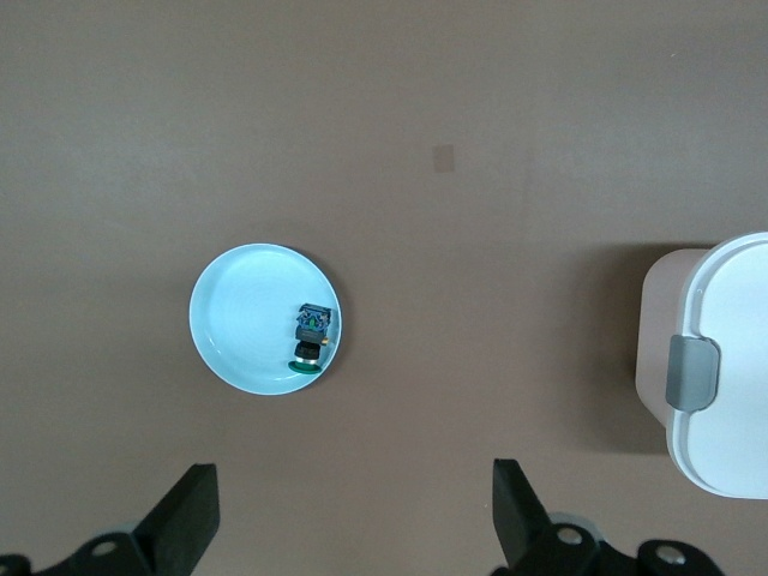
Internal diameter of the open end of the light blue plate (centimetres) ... 17.4
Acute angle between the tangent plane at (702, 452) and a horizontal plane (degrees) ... 2
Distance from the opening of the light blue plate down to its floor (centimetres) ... 1.7
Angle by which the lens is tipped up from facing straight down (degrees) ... 9
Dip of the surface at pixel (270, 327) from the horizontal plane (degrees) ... 0
